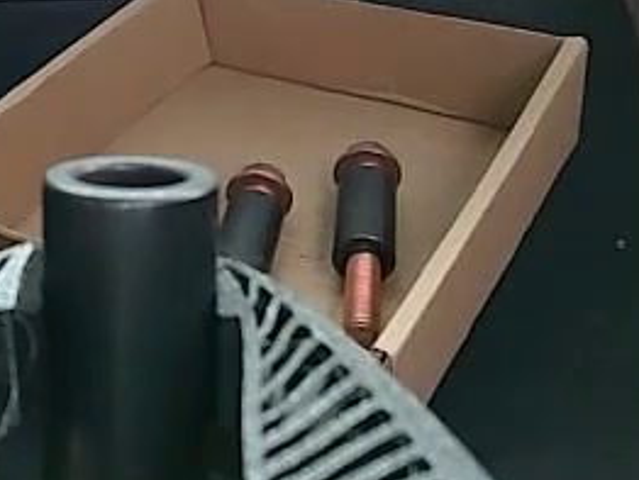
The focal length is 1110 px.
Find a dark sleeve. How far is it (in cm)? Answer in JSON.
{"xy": [130, 371], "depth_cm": 11.8}
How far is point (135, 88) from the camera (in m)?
0.415
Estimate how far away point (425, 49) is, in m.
0.379
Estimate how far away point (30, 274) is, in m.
0.125
